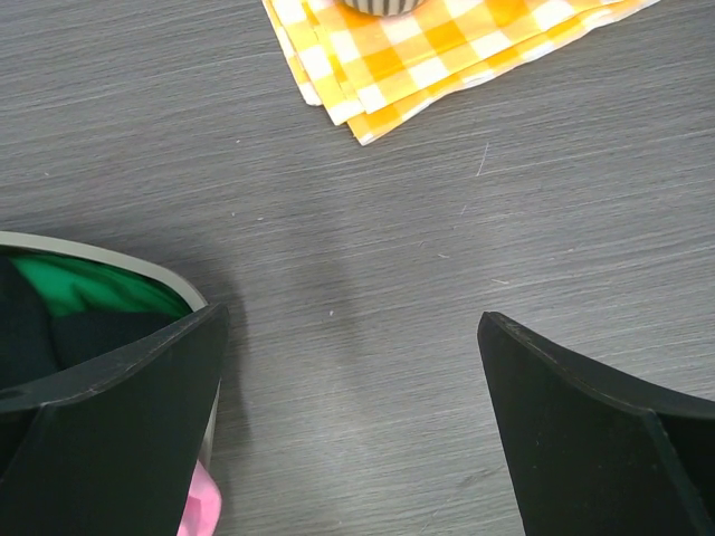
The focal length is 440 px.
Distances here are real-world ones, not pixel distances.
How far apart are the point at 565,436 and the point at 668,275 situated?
0.314 metres

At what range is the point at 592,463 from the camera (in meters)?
0.078

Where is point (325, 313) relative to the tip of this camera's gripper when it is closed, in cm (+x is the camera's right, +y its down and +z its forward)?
(-2.3, 1.7, 18.4)

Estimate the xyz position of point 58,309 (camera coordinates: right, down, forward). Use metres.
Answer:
(-0.178, 0.025, 0.256)

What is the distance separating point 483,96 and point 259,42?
18.2cm

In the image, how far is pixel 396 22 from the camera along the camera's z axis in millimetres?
334

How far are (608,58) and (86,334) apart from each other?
16.32 inches

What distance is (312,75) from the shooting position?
0.330 meters

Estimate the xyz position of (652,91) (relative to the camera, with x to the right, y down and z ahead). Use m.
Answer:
(0.231, -0.139, 0.340)

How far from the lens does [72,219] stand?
0.340 meters

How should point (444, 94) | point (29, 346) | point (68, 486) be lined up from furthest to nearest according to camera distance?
point (444, 94)
point (29, 346)
point (68, 486)

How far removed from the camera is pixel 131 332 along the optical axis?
24.1 cm

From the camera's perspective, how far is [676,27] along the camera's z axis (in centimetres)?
34.3

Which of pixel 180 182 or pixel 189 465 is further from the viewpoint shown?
pixel 180 182

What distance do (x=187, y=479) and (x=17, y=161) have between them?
0.349 meters

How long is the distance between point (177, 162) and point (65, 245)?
0.343 feet

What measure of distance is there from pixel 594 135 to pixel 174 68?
33.5 cm

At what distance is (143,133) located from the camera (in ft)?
1.125

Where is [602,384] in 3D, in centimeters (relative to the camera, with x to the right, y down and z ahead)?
(4.6, 2.2, 8.3)

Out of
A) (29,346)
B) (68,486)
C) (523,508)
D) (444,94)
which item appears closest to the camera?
(68,486)

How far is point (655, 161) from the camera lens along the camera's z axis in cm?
33.7

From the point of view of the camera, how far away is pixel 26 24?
1.146 feet

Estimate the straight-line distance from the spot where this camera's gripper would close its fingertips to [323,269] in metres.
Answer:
0.189

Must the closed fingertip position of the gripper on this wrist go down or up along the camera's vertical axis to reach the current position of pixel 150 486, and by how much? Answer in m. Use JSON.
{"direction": "down", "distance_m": 0.030}

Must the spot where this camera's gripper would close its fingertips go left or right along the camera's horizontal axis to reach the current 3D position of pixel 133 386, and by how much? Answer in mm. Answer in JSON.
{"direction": "left", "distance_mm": 43}

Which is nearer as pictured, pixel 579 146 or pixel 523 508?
pixel 523 508

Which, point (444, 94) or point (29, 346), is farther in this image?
point (444, 94)
